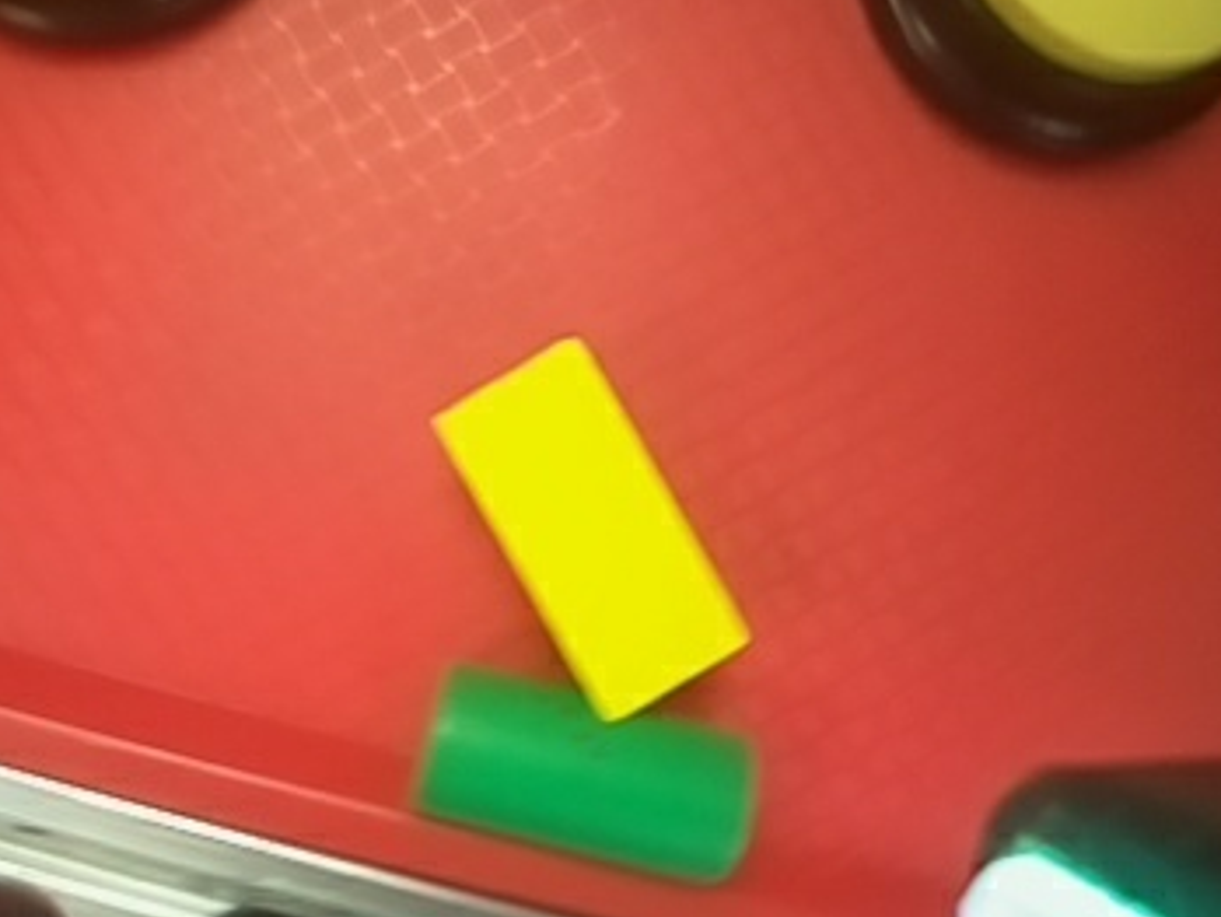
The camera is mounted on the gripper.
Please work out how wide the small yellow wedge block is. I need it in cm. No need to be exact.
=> about 3 cm
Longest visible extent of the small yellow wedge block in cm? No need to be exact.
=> about 6 cm
